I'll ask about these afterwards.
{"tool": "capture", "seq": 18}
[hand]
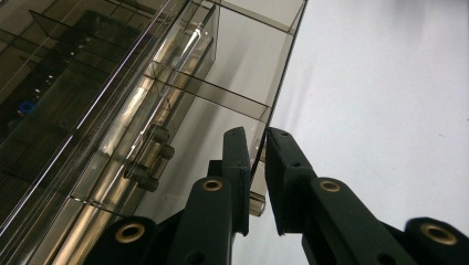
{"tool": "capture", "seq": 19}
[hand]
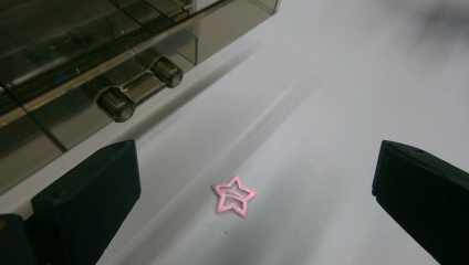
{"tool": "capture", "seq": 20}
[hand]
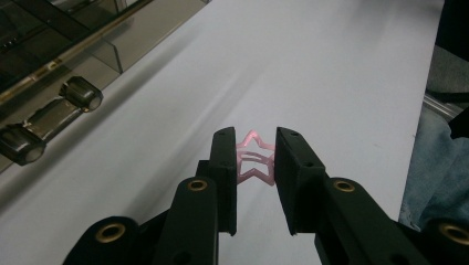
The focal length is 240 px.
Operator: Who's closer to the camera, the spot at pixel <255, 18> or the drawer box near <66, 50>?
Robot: Closer: the drawer box near <66, 50>
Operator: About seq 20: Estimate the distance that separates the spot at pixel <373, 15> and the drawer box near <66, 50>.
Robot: About 34.5 cm.
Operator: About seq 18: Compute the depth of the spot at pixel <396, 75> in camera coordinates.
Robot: It's roughly 26.7 cm from the lens.
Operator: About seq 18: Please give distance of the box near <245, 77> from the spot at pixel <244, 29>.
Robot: My estimate is 6.1 cm.
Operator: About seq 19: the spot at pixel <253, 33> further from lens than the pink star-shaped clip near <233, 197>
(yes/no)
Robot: yes
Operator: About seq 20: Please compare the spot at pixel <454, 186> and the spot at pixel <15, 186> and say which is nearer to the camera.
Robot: The spot at pixel <15, 186> is nearer the lens.
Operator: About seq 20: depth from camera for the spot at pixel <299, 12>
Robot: Maybe 27.6 cm.
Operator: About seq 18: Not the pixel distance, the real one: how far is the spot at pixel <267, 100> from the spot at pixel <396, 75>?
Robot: Straight line: 15.9 cm.
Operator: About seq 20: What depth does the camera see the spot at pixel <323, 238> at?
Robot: Maybe 6.9 cm.
